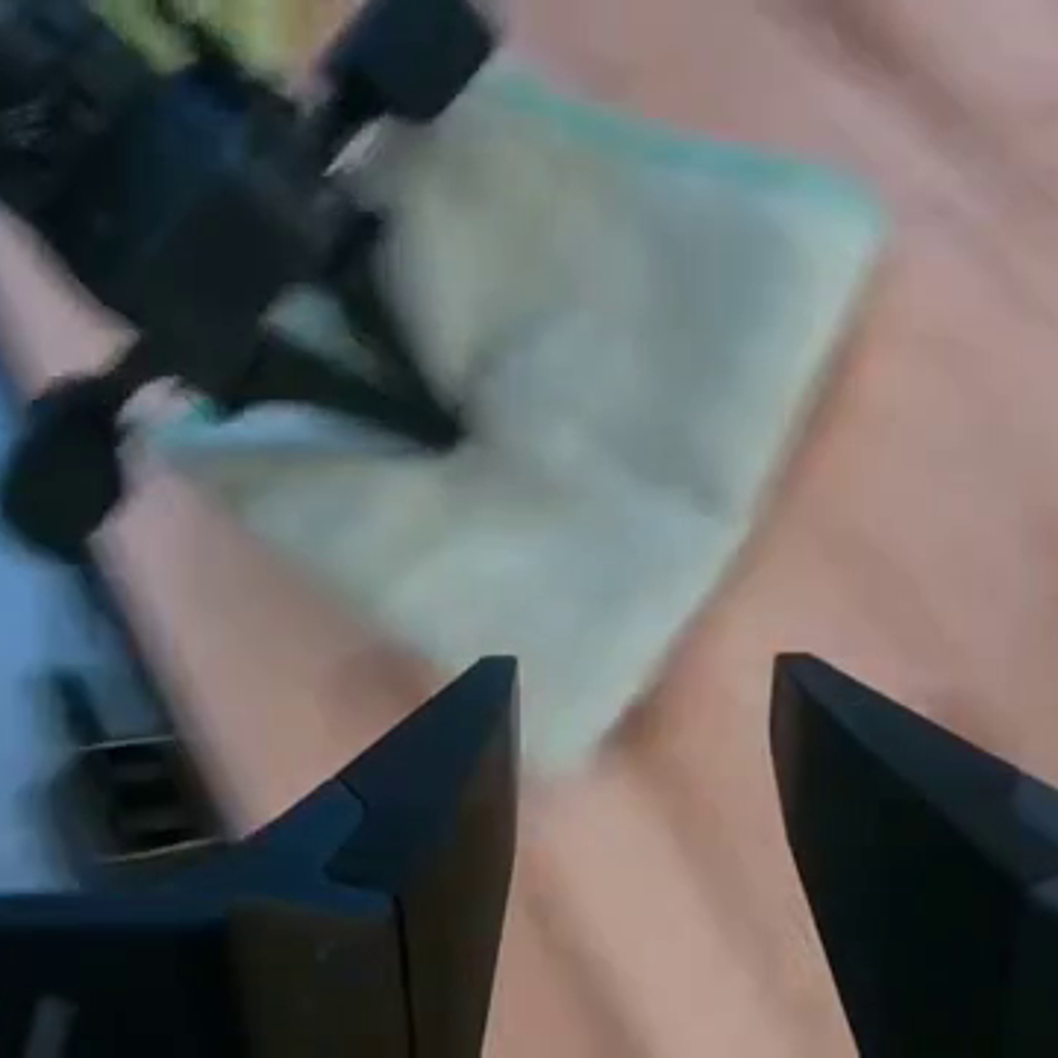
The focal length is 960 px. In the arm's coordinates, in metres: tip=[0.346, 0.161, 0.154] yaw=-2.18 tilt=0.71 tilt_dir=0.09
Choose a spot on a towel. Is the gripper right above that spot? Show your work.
Towel: pixel (580, 351)
Spot straight below the gripper: (903, 690)
Offset right in the image ≈ -0.092 m
Offset up in the image ≈ 0.106 m
Image right, in the arm's axes = (cos(yaw), sin(yaw)) = (cos(-2.18), sin(-2.18)) = (-0.572, -0.820)
Image up, in the arm's axes = (-sin(yaw), cos(yaw)) = (0.820, -0.572)
Move = offset right × image right + offset up × image up = -0.092 × (-0.572, -0.820) + 0.106 × (0.820, -0.572) = (0.140, 0.015) m
New position = tip + move = (0.346, 0.161) + (0.140, 0.015) = (0.486, 0.176) m
Length of the move = √(0.140² + 0.015²) = 0.141 m
Lined up (within 0.02 m)? 0.141 ≥ 0.02, so no
